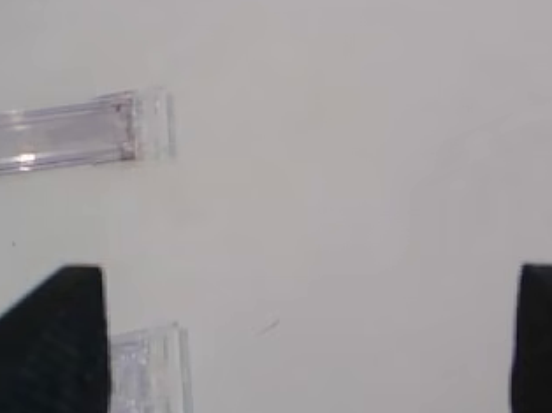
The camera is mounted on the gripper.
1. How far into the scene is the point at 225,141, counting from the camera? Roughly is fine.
40 centimetres
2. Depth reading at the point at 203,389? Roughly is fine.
33 centimetres
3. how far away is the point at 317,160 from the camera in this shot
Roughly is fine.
39 centimetres
